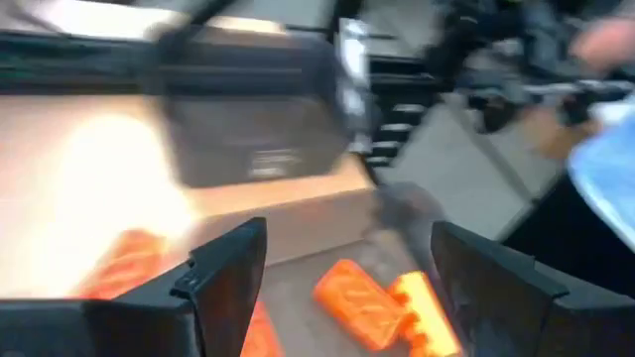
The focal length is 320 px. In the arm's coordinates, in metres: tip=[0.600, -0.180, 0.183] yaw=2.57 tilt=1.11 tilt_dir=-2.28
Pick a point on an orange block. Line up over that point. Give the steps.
Orange block: at (362, 306)
Spot straight below the gripper: below the picture
Gap right in the picture ≈ 0.062 m
Gap up in the picture ≈ 0.038 m
Picture right, in the arm's axes = (cos(yaw), sin(yaw)) = (cos(2.57), sin(2.57)) = (-0.841, 0.541)
Picture up, in the arm's axes = (-sin(yaw), cos(yaw)) = (-0.541, -0.841)
Move = gap right × picture right + gap up × picture up = 0.062 × (-0.841, 0.541) + 0.038 × (-0.541, -0.841) = (-0.073, 0.002) m
Goal = tip + move = (0.600, -0.180) + (-0.073, 0.002) = (0.527, -0.178) m
Distance to move = √((-0.073)² + 0.002²) = 0.073 m
Lined up to begin with (within 0.02 m)? 0.073 ≥ 0.02, so no
